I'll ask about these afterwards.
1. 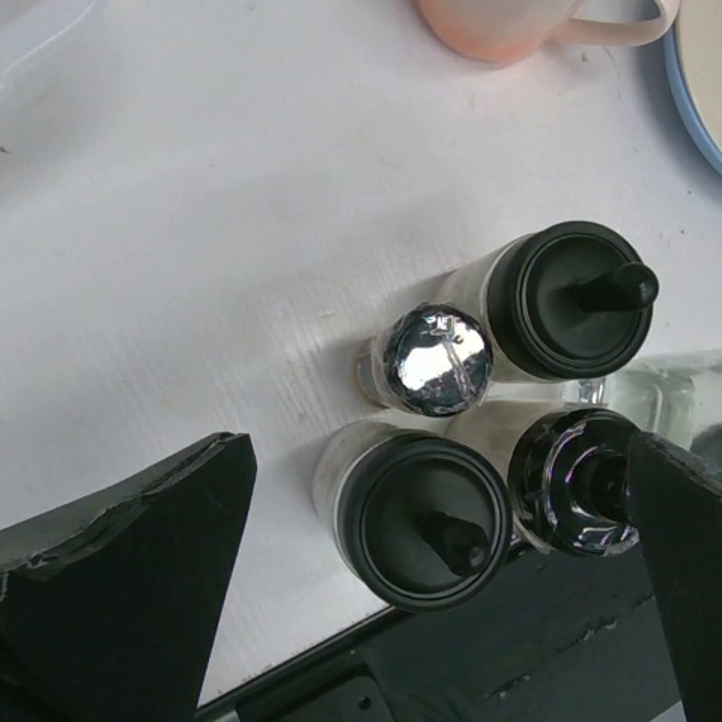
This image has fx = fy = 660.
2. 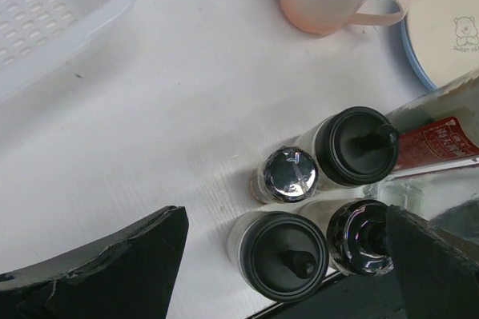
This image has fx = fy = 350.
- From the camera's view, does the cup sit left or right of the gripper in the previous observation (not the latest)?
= right
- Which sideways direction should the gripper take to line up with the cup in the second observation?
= right
